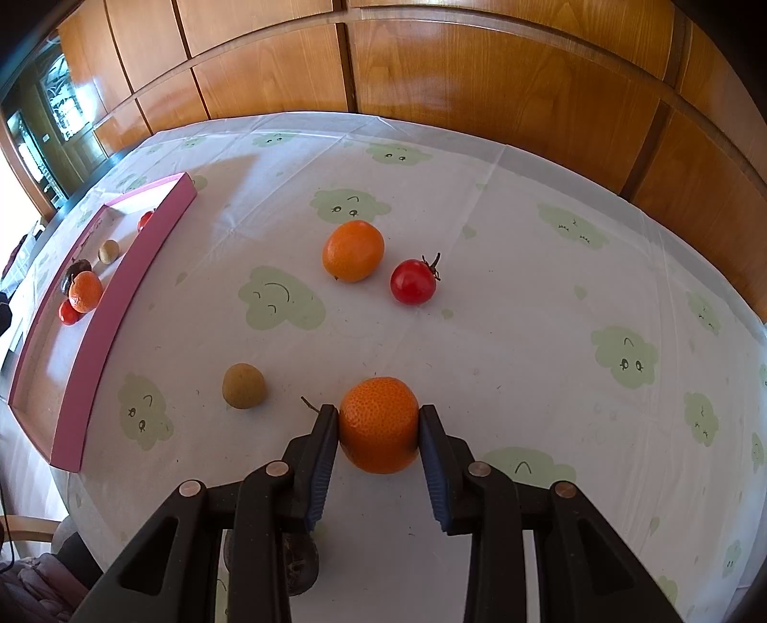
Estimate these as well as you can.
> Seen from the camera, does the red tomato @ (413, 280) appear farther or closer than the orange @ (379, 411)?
Farther.
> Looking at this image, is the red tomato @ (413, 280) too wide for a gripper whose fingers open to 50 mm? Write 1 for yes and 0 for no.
0
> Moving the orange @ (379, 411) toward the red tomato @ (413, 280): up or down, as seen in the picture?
Up.
